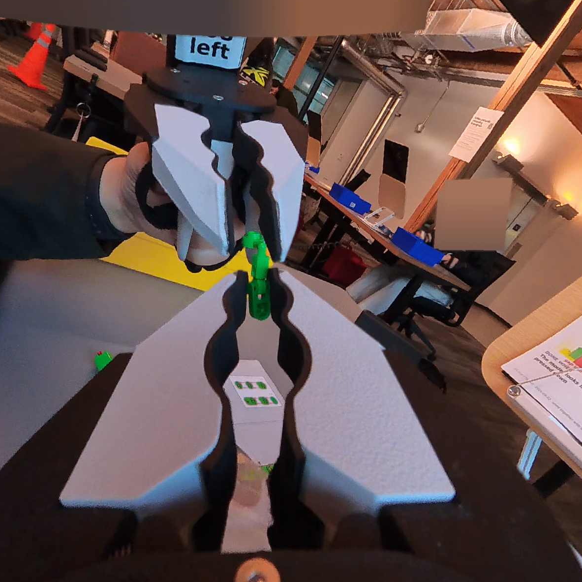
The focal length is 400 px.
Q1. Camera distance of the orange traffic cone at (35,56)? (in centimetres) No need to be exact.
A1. It's about 387 centimetres away.

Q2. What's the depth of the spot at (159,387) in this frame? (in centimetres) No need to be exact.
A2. 8 centimetres, roughly.

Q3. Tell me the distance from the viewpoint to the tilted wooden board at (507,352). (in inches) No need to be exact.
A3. About 20 inches from the camera.

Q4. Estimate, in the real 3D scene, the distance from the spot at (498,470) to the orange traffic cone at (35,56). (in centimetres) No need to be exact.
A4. They're about 517 centimetres apart.

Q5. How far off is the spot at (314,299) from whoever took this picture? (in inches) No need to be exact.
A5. Roughly 5 inches from the viewpoint.

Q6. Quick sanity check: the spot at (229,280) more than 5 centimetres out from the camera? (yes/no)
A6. Yes

